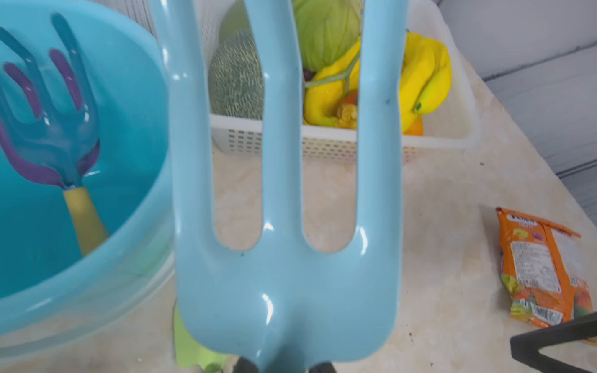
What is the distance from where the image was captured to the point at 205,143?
83 mm

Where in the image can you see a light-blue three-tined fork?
(280, 209)

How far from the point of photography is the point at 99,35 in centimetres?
20.3

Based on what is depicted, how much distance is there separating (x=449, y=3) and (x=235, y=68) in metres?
0.592

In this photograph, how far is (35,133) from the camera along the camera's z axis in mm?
209

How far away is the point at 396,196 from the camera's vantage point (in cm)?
8.3

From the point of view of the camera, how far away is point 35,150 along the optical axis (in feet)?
0.687

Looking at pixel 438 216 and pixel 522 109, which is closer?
pixel 438 216

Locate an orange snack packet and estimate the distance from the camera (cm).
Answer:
(537, 271), 37.7 cm

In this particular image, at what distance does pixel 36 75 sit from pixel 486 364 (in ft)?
1.741

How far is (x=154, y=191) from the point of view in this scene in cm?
14.8

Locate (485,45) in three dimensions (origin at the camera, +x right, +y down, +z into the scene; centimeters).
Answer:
(37.0, -26.4, 61.9)

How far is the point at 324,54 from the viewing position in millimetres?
359

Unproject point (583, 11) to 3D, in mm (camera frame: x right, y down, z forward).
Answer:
(442, -256, 500)

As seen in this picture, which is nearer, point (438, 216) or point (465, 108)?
point (465, 108)

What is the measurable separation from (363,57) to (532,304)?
41.2cm

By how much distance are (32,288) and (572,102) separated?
2.419ft

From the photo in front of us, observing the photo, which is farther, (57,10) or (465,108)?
(465,108)

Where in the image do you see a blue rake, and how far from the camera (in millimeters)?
(38, 114), 210 millimeters

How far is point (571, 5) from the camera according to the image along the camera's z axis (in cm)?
50.9
